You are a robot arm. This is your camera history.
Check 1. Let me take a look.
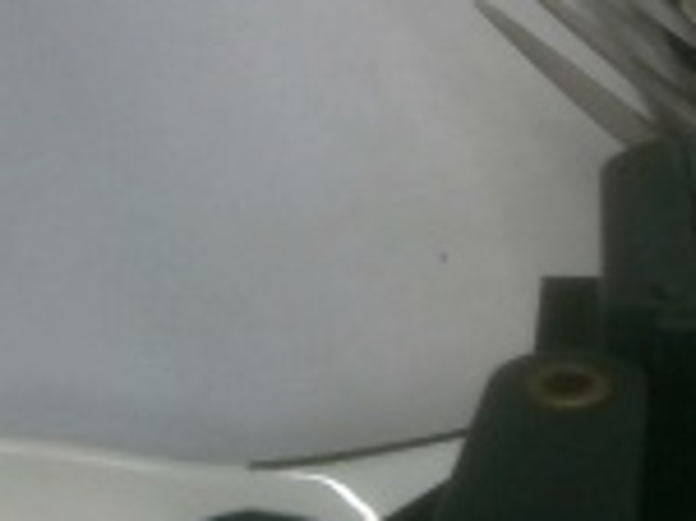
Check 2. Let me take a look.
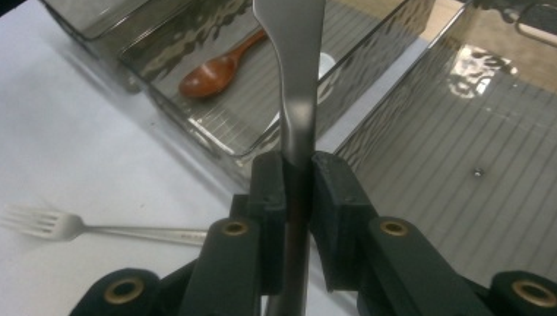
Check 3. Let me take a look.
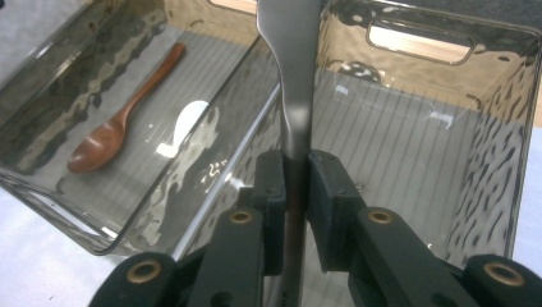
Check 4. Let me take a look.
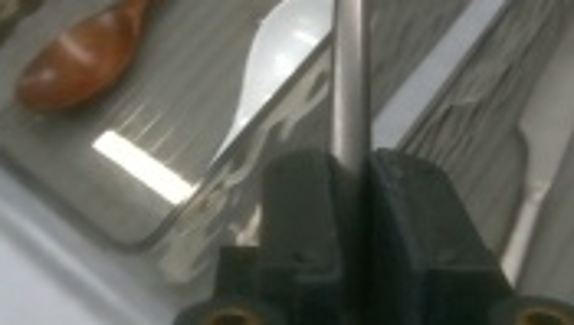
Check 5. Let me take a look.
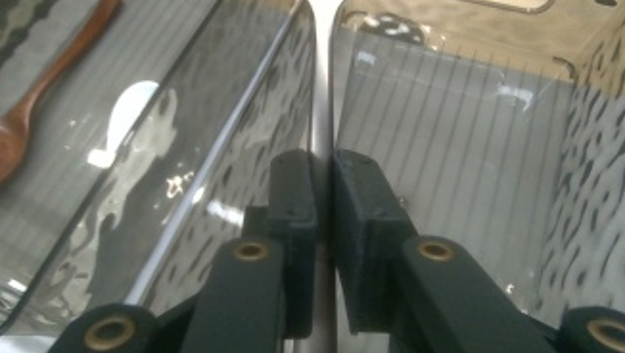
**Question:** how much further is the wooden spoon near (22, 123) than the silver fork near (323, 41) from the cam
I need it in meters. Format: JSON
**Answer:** {"estimate_m": 0.164}

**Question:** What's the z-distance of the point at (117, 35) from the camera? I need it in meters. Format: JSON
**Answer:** {"estimate_m": 0.291}

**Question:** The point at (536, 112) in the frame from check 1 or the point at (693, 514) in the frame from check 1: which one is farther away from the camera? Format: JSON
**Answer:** {"estimate": "point at (536, 112) in the frame from check 1"}

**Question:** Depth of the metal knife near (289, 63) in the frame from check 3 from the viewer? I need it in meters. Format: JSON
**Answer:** {"estimate_m": 0.092}

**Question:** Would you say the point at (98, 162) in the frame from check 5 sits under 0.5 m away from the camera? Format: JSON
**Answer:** {"estimate": true}

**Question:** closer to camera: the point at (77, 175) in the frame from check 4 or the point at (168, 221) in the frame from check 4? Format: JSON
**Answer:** {"estimate": "point at (168, 221) in the frame from check 4"}

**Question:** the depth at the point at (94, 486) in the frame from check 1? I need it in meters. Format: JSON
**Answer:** {"estimate_m": 0.126}

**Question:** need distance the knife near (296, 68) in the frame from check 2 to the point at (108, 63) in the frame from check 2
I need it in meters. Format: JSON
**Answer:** {"estimate_m": 0.271}

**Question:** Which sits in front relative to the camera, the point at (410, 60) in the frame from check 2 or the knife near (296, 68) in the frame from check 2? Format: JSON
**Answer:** {"estimate": "knife near (296, 68) in the frame from check 2"}

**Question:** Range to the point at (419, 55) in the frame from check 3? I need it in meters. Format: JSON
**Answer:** {"estimate_m": 0.244}

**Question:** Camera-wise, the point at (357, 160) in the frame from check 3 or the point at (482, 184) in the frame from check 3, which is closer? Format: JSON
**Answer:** {"estimate": "point at (482, 184) in the frame from check 3"}

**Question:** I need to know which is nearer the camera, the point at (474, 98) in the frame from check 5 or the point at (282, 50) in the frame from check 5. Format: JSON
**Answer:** {"estimate": "point at (282, 50) in the frame from check 5"}

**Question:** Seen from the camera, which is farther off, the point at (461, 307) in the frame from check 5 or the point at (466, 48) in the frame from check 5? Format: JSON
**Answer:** {"estimate": "point at (466, 48) in the frame from check 5"}

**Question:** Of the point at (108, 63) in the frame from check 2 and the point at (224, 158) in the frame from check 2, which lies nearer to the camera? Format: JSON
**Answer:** {"estimate": "point at (224, 158) in the frame from check 2"}

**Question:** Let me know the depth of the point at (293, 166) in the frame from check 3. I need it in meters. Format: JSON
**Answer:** {"estimate_m": 0.088}

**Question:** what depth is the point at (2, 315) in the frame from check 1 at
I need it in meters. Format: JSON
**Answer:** {"estimate_m": 0.151}

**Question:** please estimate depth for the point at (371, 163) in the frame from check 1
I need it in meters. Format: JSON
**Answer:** {"estimate_m": 0.138}

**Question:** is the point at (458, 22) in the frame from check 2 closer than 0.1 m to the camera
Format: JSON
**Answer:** {"estimate": false}

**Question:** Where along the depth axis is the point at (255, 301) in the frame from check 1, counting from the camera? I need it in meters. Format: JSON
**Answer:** {"estimate_m": 0.138}

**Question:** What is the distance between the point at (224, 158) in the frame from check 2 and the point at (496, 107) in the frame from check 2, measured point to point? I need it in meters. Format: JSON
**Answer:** {"estimate_m": 0.240}

